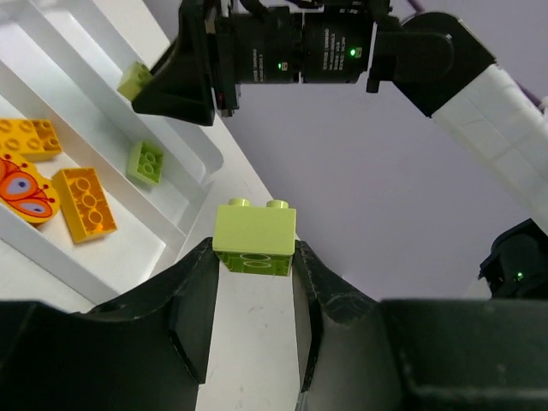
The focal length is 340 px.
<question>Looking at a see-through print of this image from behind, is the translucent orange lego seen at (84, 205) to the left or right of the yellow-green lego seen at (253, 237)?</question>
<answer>Right</answer>
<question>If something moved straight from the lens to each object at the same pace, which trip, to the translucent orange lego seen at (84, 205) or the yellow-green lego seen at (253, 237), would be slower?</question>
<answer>The translucent orange lego</answer>
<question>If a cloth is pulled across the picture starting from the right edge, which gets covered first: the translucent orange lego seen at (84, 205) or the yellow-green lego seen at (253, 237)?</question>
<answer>The yellow-green lego</answer>
